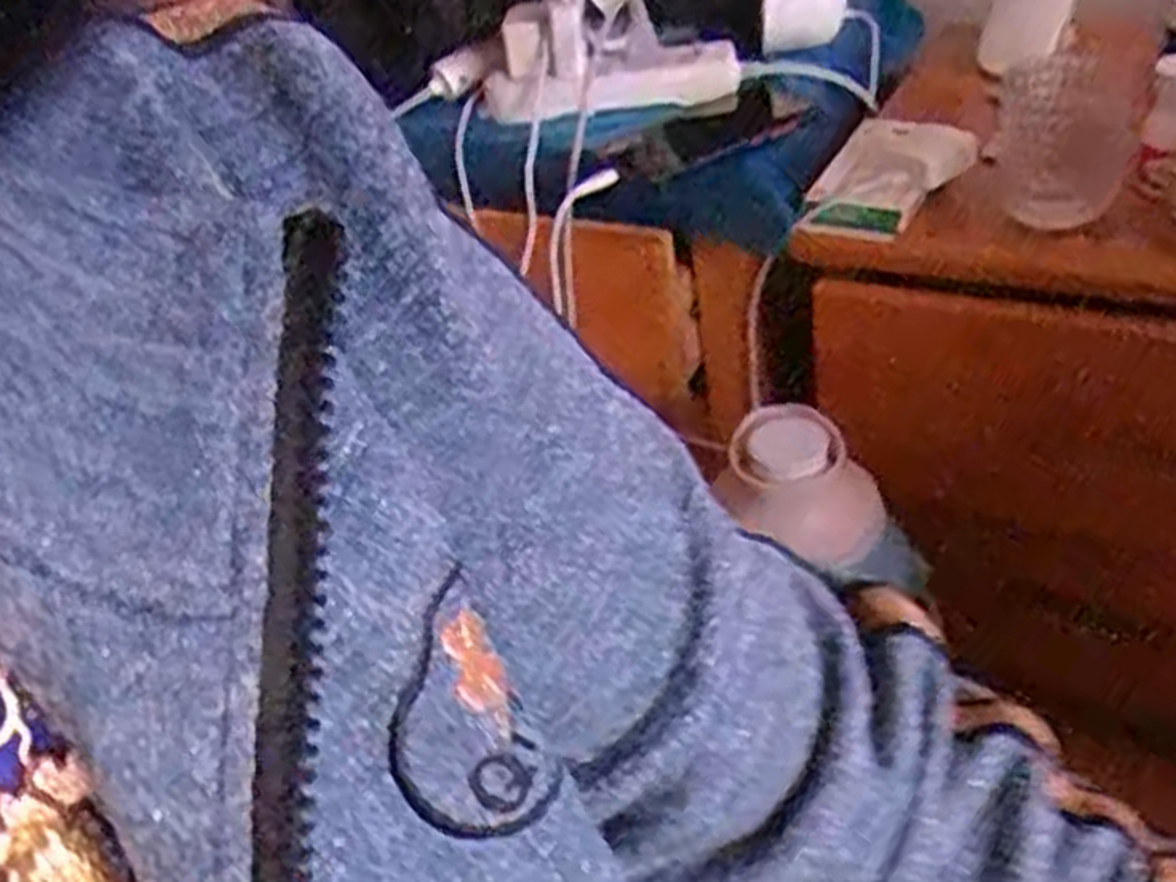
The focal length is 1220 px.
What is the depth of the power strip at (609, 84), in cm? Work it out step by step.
Edges: (484, 95), (741, 71)
Actual span ≈ 20.2 cm
Span in pixels = √((741 - 484)² + (95 - 71)²) = 258 px
Distance from the camera = focal length · actual span / span in pixels = 1220 · 20.2 / 258 = 95.5 cm
